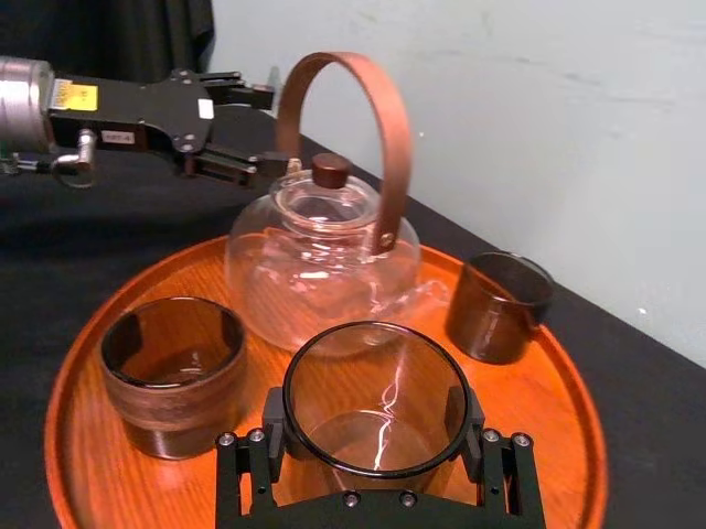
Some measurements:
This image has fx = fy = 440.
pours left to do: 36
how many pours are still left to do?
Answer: there are 36 pours left to do.
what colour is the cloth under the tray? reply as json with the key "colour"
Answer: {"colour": "black"}
What's the depth to the tray seen at (557, 385)?
Answer: 31.0 centimeters.
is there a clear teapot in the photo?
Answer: yes, there is
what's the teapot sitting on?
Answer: a round wooden tray
